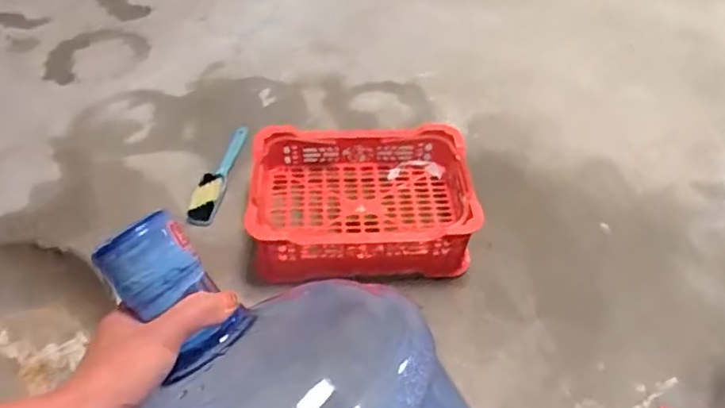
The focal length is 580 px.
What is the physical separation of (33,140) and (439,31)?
0.903 metres

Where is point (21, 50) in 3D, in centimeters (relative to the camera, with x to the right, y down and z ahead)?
(-72.5, -32.6, 122.4)

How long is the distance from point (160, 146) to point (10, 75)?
409mm

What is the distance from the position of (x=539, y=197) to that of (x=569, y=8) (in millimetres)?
777

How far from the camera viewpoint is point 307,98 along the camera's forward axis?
45.32 inches

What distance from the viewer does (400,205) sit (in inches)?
35.85

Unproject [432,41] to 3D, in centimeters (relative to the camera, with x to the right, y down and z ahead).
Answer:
(16.6, -38.3, 136.1)

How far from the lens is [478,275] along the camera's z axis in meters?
0.864

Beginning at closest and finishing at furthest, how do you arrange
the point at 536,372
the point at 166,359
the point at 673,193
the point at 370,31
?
the point at 166,359
the point at 536,372
the point at 673,193
the point at 370,31

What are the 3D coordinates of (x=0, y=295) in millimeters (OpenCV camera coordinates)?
(-484, 123, 771)

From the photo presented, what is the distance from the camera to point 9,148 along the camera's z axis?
3.288 feet

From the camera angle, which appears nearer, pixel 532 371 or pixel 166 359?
pixel 166 359

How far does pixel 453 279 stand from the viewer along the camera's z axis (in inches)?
33.99

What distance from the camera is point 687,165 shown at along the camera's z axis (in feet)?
3.425

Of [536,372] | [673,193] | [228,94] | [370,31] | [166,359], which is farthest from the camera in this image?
[370,31]

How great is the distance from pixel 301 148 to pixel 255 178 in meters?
0.123

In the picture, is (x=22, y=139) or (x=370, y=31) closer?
(x=22, y=139)

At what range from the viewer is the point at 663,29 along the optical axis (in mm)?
1412

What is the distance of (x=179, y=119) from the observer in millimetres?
1085

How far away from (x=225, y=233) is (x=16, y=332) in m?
0.313

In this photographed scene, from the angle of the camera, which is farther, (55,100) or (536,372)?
(55,100)

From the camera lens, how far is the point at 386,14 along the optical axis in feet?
4.488

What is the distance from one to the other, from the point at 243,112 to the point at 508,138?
51.1 centimetres
